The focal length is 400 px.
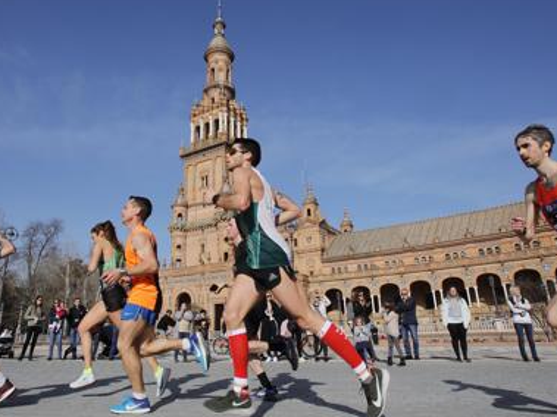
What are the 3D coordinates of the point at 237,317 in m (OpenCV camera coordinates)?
(-0.35, 0.89, 3.25)

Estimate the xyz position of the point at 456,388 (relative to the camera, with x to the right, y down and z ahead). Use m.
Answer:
(2.16, 2.23, 5.21)

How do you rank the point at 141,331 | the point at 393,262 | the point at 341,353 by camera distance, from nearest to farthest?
1. the point at 341,353
2. the point at 141,331
3. the point at 393,262

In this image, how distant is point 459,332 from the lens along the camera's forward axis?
10025 mm

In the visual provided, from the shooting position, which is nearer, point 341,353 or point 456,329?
point 341,353

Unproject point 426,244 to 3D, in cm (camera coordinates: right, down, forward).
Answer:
(1727, 431, 4999)

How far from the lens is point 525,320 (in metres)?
9.94

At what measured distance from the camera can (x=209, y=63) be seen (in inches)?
2487

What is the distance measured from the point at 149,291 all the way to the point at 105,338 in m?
9.16

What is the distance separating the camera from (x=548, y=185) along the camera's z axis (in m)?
3.51

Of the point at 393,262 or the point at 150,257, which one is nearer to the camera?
the point at 150,257

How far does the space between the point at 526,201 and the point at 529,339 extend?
7.38 metres

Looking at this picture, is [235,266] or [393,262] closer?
[235,266]

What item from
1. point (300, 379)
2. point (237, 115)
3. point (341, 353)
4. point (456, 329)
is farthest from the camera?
point (237, 115)

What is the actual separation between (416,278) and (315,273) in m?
11.9

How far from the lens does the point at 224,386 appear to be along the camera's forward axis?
17.9ft

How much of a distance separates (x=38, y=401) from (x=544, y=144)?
17.7ft

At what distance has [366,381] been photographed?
3.08 m

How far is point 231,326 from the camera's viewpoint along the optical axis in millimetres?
3255

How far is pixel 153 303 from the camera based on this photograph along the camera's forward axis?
3952 millimetres

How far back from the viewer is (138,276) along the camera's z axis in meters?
3.99

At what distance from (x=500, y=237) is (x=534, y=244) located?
359cm

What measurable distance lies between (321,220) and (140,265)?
171 ft
